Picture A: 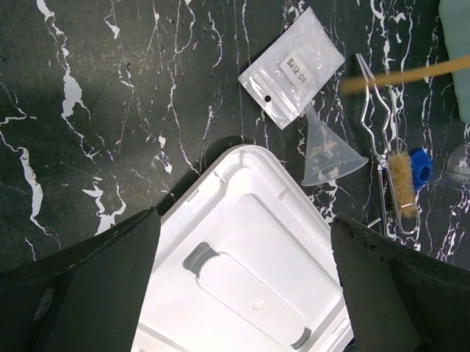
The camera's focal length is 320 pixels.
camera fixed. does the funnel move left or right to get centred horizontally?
Left

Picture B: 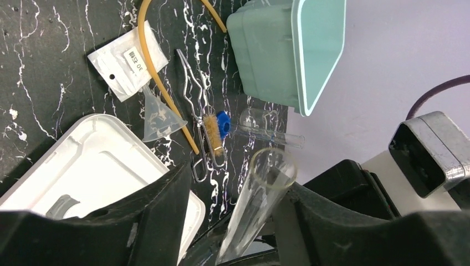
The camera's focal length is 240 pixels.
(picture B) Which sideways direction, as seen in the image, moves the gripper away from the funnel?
Right

